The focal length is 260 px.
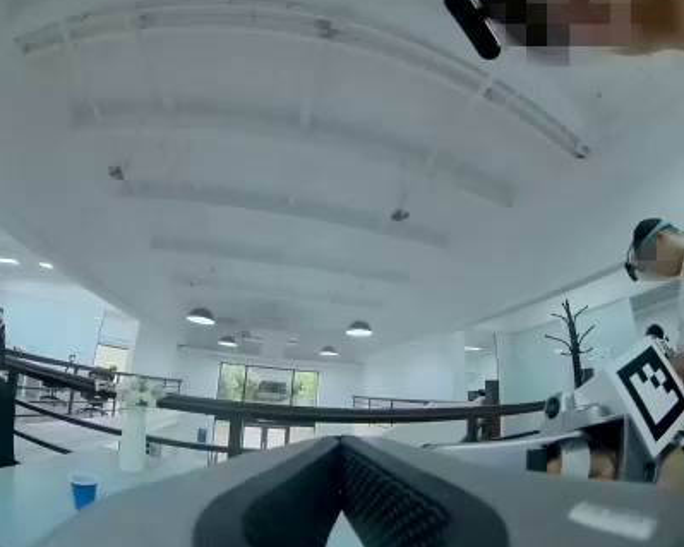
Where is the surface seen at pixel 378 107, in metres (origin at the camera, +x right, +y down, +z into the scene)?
(0.353, -1.635, 2.363)

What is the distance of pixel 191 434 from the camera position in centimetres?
543.2

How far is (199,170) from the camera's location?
3.13m

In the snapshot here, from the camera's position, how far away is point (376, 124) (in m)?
2.54

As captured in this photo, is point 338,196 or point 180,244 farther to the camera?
point 180,244

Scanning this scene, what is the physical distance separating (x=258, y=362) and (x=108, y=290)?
3641mm

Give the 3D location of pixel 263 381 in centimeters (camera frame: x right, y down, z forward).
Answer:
(-190.5, 257.2, 568.1)

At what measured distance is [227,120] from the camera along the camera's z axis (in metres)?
2.47

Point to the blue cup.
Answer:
(83, 491)

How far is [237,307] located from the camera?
6.15 metres

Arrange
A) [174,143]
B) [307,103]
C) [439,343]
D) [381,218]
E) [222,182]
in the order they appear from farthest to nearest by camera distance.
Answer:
[439,343], [381,218], [222,182], [174,143], [307,103]

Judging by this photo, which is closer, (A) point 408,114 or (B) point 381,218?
(A) point 408,114

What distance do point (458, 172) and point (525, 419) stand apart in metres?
3.63

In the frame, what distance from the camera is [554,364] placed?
342.1cm

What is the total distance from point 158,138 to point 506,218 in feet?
15.34

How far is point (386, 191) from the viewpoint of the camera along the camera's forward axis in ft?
11.23

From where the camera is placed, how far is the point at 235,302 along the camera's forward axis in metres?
6.13

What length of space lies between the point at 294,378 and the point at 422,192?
4.87m
